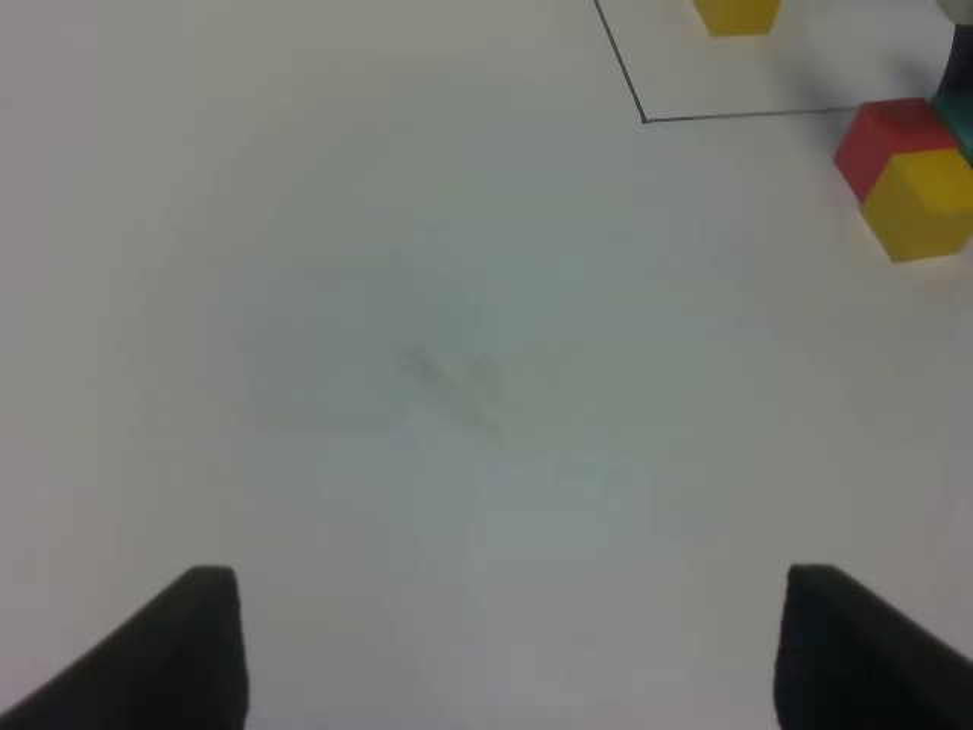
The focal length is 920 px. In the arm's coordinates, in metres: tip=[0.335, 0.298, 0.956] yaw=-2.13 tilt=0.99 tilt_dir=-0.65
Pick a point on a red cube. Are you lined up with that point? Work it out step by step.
Red cube: at (882, 137)
Where the gripper would land, going straight down: below the image
Gap right in the image ~ 0.205 m
Gap up in the image ~ 0.287 m
Image right, in the arm's axes = (cos(yaw), sin(yaw)) = (cos(-2.13), sin(-2.13)) = (-0.531, -0.848)
Image up, in the arm's axes = (-sin(yaw), cos(yaw)) = (0.848, -0.531)
Move = gap right * image right + gap up * image up = 0.205 * (-0.531, -0.848) + 0.287 * (0.848, -0.531) = (0.135, -0.326) m
Target = tip + move = (0.335, 0.298) + (0.135, -0.326) = (0.470, -0.028) m
Distance to move = sqrt(0.135**2 + (-0.326)**2) = 0.353 m
Lined up (within 0.02 m)? 0.353 >= 0.02, so no
